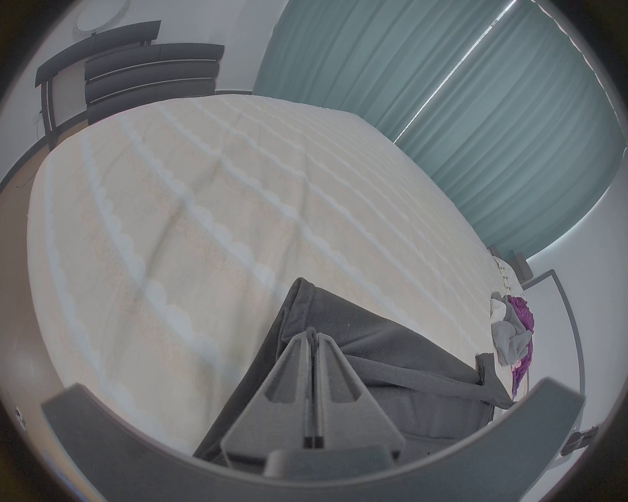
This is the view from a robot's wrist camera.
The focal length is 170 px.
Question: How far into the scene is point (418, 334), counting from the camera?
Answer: Approximately 18 centimeters.

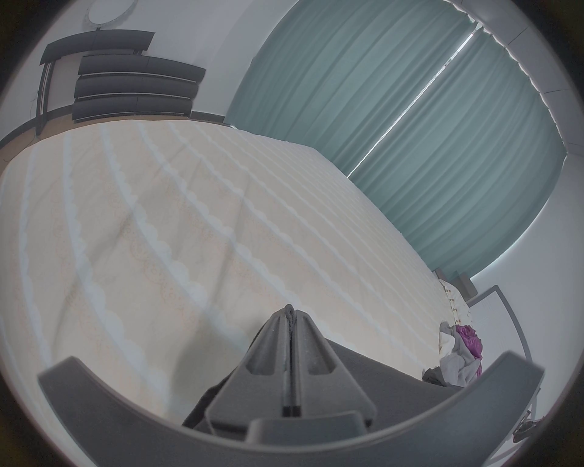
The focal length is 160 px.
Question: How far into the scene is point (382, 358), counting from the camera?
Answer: Approximately 20 centimeters.

